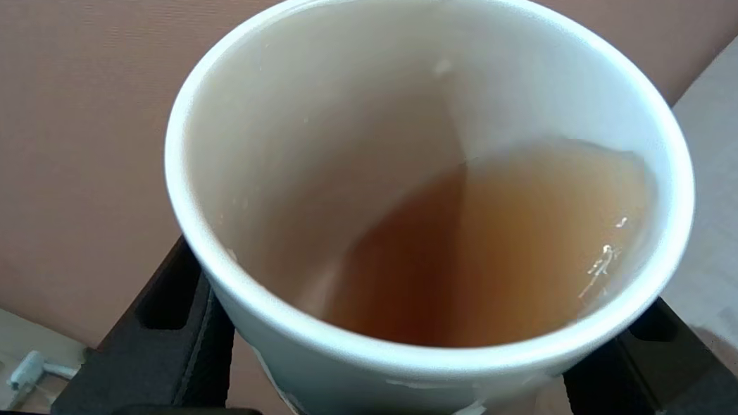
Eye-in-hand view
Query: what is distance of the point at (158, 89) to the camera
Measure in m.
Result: Around 0.274 m
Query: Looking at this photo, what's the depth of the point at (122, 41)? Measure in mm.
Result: Around 261 mm
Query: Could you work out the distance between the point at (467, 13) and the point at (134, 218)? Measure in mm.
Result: Around 286 mm
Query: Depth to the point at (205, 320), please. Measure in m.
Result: Around 0.074 m
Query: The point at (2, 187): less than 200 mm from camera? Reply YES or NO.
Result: NO
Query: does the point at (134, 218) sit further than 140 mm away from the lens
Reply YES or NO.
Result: YES
